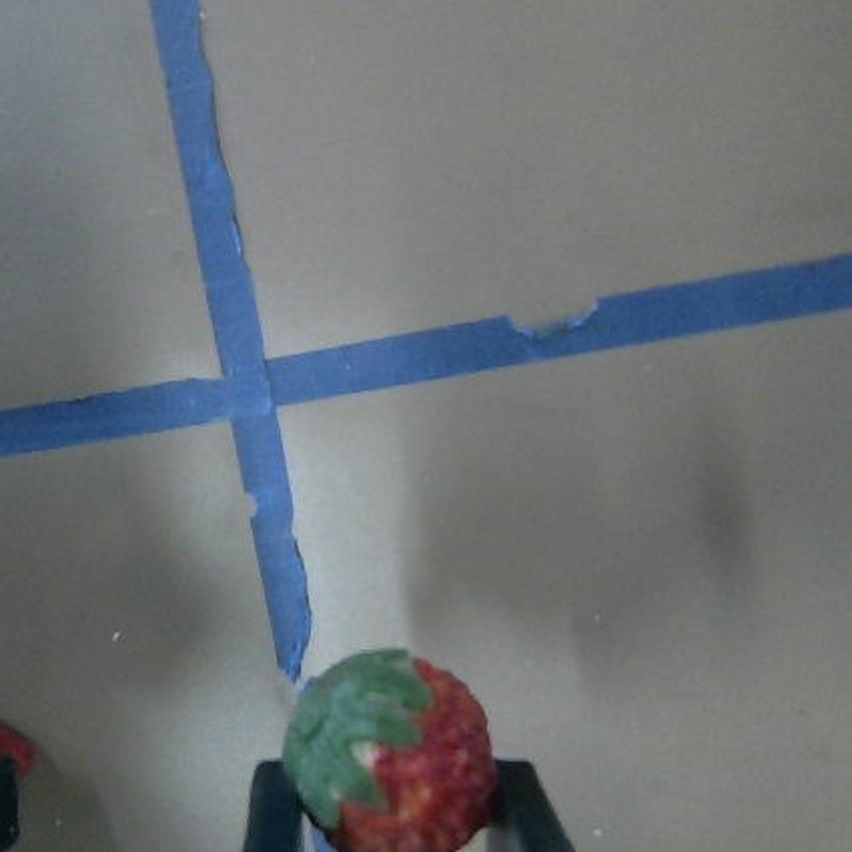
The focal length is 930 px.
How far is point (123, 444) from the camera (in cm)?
19.7
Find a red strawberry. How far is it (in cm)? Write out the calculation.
Pixel: (389, 762)
Opposite edges: (325, 674), (462, 844)
Apparent size = √((462 − 325)² + (844 − 674)²) = 218 px
Real size ≈ 3.3 cm
Distance = focal length × real size / apparent size = 930 × 3.3 / 218 = 14.1 cm
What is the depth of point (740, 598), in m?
0.18
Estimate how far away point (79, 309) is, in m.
0.19
